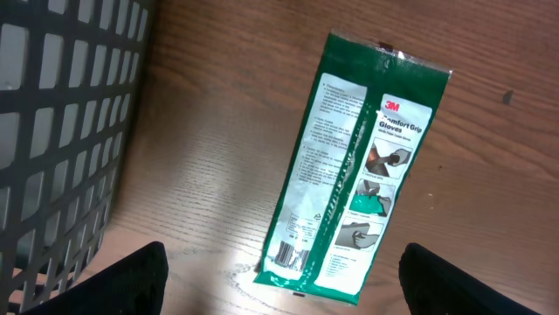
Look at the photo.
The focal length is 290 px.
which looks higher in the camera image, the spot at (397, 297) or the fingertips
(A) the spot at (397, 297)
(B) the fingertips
B

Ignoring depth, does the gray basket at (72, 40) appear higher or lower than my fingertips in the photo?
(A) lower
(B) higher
B

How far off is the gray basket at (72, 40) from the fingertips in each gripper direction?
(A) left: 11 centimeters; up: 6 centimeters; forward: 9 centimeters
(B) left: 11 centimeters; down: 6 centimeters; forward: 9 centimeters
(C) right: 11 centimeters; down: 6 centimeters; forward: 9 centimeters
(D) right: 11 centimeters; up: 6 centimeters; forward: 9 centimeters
A

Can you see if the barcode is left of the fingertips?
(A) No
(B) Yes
A

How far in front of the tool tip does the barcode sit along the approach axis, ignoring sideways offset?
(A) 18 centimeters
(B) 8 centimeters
A

